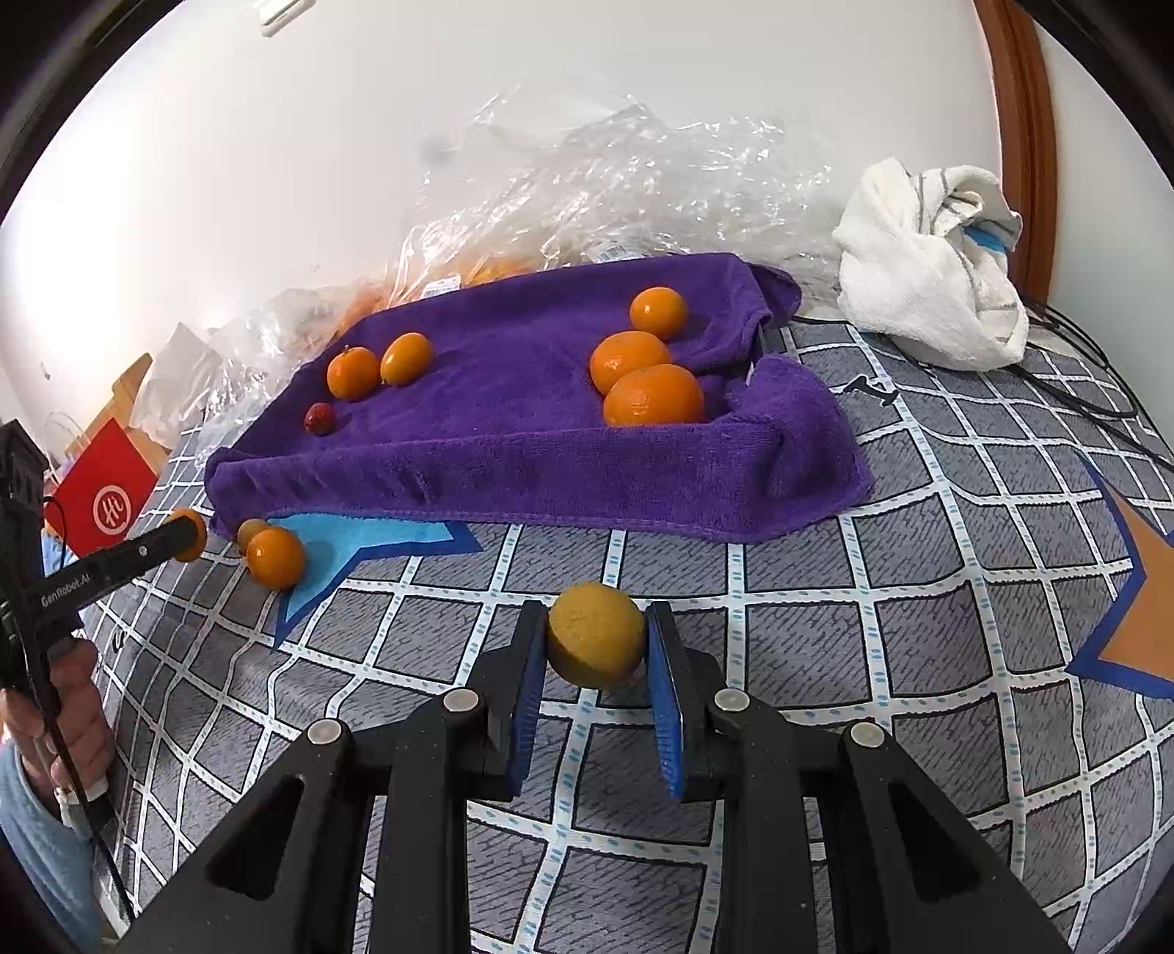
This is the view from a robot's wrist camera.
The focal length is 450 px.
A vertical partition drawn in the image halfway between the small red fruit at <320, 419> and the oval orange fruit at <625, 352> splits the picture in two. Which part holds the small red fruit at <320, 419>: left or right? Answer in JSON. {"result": "left"}
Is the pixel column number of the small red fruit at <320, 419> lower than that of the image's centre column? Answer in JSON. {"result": "yes"}
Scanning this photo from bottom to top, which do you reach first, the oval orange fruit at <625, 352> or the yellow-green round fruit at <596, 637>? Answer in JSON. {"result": "the yellow-green round fruit"}
